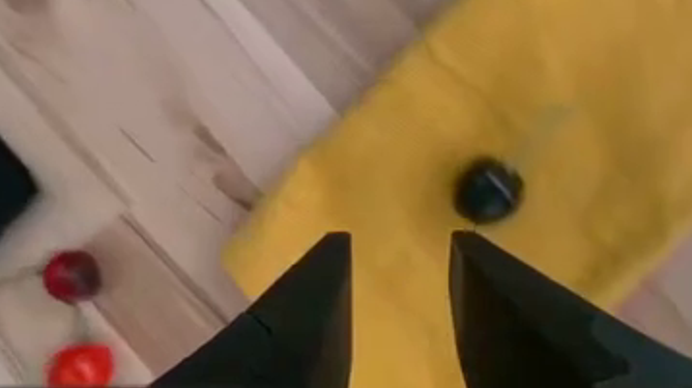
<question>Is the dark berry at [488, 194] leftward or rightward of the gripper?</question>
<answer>Pretty sure it's right.</answer>
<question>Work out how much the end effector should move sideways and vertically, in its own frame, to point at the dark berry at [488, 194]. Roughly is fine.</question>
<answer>You'd move 0.04 m right and 0.04 m down.</answer>
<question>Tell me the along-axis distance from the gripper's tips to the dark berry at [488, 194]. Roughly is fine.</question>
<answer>The dark berry at [488, 194]: 0.10 m.</answer>
